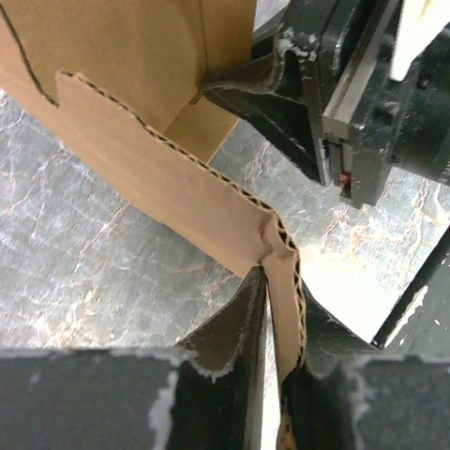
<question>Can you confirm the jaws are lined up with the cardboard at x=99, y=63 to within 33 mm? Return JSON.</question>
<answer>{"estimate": false}</answer>
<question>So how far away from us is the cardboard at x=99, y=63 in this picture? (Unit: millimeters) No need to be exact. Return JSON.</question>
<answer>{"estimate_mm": 134}</answer>
